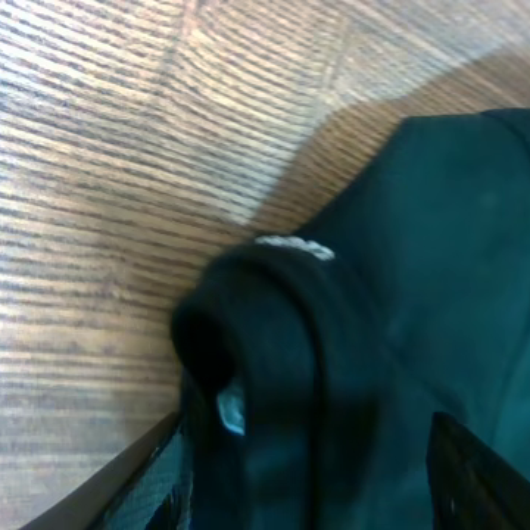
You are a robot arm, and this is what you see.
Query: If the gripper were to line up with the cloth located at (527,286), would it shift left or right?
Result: right
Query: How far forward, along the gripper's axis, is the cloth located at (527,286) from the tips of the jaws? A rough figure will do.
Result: 5 centimeters
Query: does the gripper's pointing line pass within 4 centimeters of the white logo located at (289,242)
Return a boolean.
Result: true
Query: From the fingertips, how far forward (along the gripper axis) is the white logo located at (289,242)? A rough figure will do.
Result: 4 centimeters
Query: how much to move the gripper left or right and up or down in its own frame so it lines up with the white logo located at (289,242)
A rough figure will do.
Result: 1 centimeter to the left and 3 centimeters up
